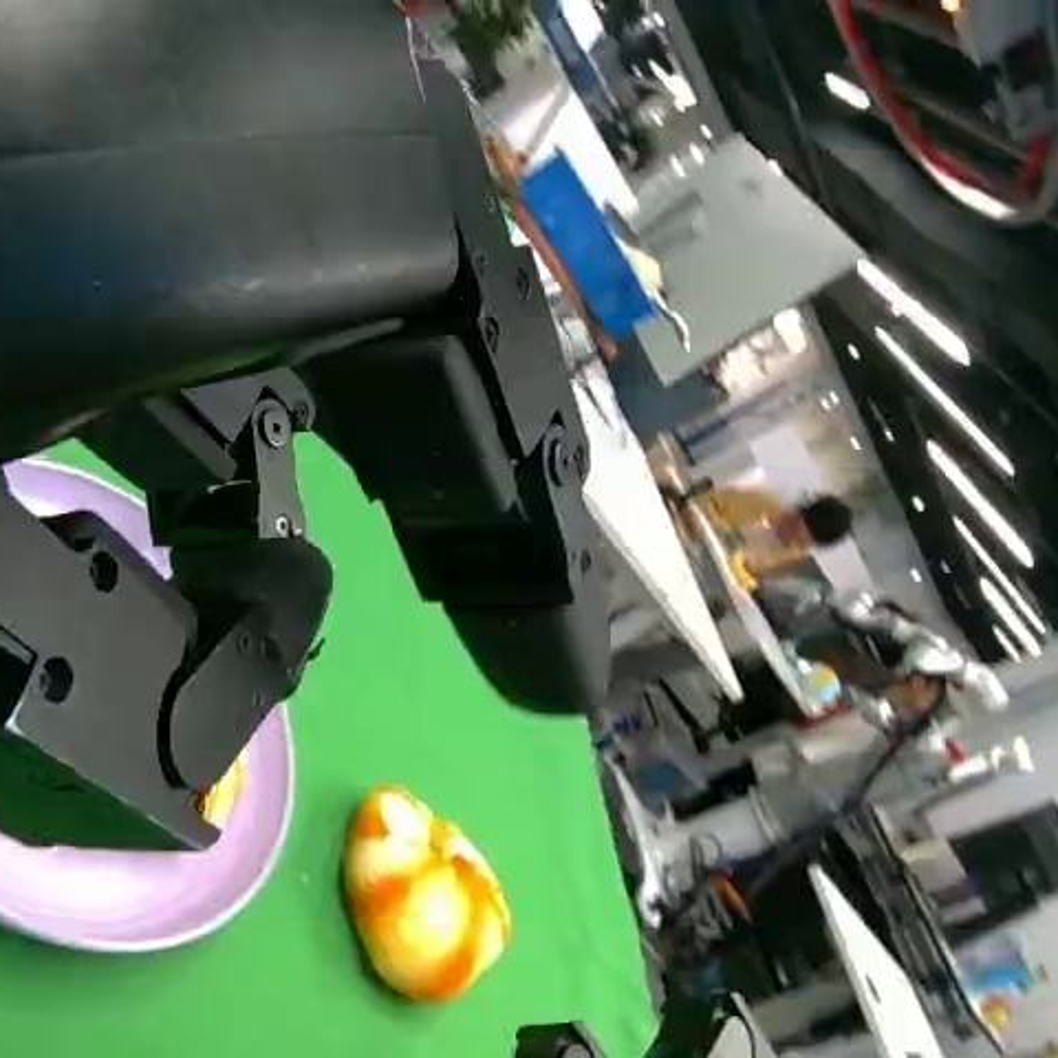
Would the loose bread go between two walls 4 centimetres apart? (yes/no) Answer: No.
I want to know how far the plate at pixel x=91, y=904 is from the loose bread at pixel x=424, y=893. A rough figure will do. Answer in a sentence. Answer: The segment joining the plate and the loose bread has a length of 16 centimetres.
